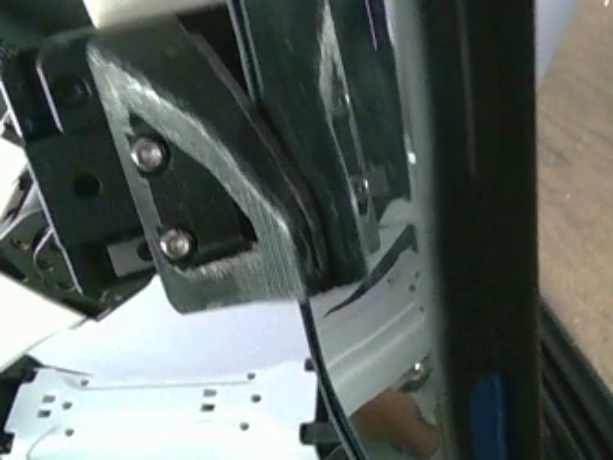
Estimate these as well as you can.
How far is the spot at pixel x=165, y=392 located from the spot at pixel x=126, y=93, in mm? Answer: 330mm
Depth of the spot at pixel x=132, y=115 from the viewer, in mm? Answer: 150mm
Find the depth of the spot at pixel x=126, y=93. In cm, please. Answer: 14.7cm
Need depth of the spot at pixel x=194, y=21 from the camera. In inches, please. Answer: 6.3in
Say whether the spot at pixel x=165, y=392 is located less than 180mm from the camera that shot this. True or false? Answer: False
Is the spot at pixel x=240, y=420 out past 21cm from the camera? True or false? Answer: True
